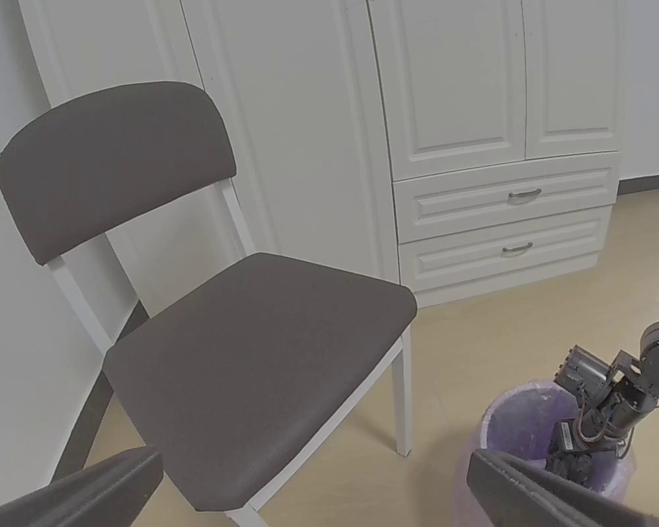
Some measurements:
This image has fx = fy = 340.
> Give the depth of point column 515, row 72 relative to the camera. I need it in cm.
76.9
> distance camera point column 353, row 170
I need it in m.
0.858
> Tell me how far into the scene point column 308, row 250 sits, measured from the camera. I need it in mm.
954
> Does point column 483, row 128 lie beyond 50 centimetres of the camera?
yes
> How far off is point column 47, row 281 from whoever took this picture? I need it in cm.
80.8
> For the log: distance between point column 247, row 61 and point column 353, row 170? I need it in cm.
36.5
